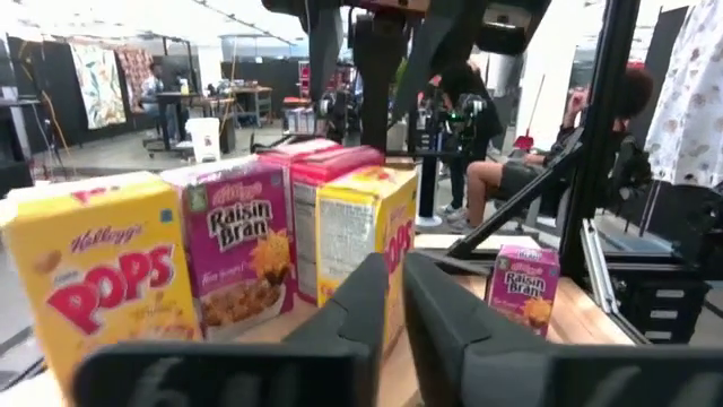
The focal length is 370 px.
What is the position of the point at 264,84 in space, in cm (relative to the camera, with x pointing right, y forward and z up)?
(-143.2, 527.4, 176.8)

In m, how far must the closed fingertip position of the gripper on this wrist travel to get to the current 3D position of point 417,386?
0.156

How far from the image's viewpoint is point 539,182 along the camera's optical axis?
607 mm

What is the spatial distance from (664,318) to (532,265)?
412 millimetres

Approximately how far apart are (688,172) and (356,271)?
372.1 centimetres

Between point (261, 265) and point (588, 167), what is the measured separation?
559 millimetres

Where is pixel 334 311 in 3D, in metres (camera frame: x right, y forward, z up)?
(-0.005, 0.068, -0.019)

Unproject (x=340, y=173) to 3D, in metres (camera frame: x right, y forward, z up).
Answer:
(-0.018, 0.274, 0.025)

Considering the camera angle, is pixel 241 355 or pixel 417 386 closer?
pixel 241 355

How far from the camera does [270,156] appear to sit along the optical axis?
0.298 metres

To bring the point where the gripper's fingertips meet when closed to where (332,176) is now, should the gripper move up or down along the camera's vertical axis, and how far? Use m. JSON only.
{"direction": "up", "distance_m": 0.041}

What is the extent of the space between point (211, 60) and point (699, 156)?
5422mm

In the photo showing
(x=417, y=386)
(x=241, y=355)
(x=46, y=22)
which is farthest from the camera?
(x=46, y=22)

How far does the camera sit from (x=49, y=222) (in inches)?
6.63

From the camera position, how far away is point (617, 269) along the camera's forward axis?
25.49 inches

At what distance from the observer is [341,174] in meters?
0.276

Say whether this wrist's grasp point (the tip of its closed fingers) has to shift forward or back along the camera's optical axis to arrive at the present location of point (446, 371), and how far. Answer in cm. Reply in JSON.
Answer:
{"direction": "back", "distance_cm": 4.3}

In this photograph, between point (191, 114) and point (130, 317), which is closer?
point (130, 317)

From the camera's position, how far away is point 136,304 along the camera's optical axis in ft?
0.678

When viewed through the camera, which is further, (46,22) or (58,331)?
(46,22)

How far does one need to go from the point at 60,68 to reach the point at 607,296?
585.8 cm

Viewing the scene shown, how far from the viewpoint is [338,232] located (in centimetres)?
20.5

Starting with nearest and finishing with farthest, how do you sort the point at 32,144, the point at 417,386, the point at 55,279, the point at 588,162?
the point at 55,279, the point at 417,386, the point at 588,162, the point at 32,144

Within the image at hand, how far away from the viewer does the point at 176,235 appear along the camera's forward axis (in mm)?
215

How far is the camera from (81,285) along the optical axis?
18.4 centimetres

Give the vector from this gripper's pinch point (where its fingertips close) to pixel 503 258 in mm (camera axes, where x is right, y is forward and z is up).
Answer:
(169, 359, -47)

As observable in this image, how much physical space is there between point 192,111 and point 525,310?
5.695 metres
